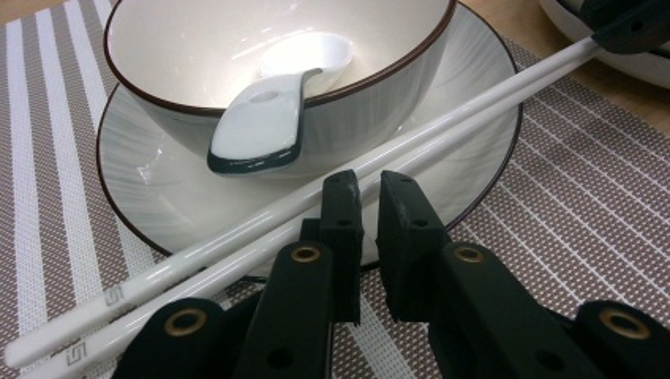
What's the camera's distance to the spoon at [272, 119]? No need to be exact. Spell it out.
Seven centimetres

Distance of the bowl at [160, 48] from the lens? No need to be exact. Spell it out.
Thirteen centimetres

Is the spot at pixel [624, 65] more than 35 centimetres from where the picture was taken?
No

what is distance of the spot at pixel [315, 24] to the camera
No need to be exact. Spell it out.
Seventeen centimetres

